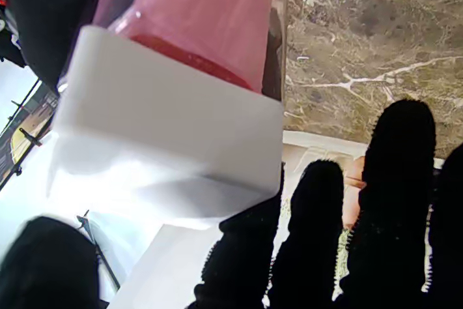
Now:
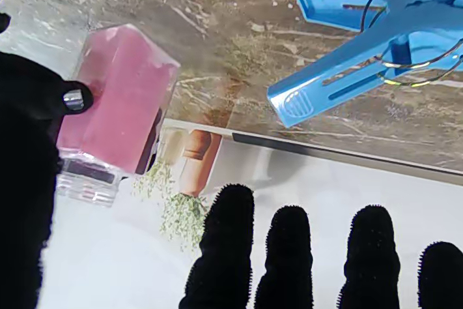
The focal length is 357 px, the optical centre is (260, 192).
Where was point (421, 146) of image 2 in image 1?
out of view
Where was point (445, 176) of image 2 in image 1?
out of view
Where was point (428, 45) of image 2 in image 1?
out of view
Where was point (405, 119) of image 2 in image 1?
out of view
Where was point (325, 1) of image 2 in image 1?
out of view
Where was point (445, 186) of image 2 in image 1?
out of view
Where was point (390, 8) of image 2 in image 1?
out of view
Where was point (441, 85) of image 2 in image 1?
out of view
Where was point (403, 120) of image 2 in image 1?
out of view
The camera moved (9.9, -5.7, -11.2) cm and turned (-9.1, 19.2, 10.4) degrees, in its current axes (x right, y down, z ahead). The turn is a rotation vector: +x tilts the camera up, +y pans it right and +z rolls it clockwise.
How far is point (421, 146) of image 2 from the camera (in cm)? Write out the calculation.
Match in image 1: out of view, so can't triangulate
Estimated depth ≈ 46.5 cm
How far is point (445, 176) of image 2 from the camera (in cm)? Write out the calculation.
Match in image 1: out of view, so can't triangulate
Estimated depth ≈ 59.5 cm
